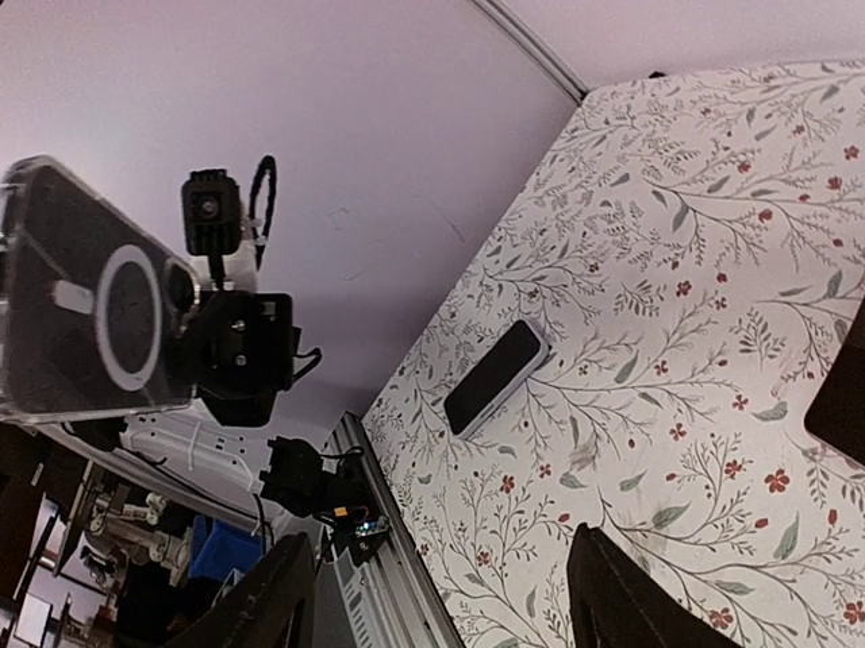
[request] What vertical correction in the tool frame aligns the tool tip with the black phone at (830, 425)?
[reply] down by 6.2 centimeters
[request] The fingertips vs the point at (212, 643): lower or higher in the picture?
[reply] higher
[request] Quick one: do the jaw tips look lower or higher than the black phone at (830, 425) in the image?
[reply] lower
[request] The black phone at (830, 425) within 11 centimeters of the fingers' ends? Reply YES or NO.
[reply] NO
